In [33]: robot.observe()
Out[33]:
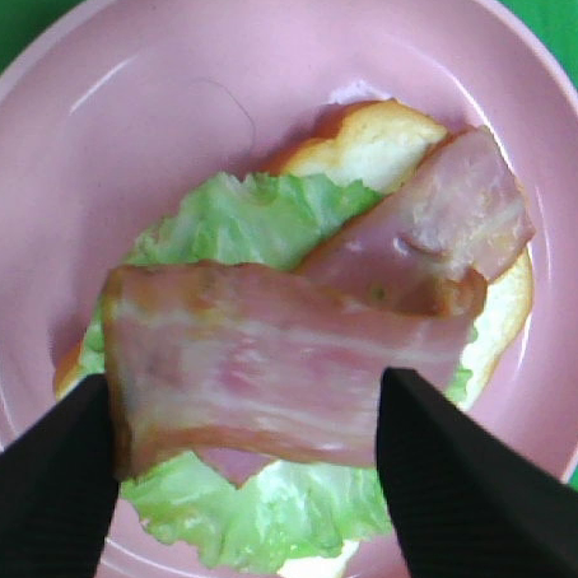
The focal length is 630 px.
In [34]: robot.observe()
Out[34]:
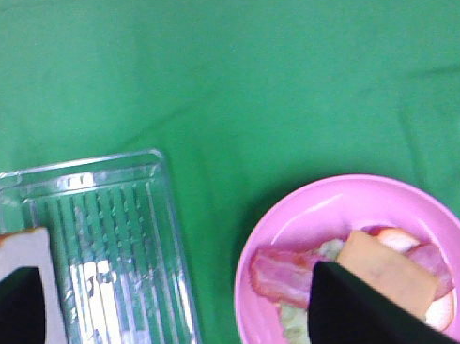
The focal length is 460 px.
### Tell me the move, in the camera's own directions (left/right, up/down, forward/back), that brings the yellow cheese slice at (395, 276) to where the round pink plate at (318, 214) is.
left: 0.051 metres / up: 0.047 metres / forward: 0.031 metres

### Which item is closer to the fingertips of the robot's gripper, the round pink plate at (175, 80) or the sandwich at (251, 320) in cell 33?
the sandwich

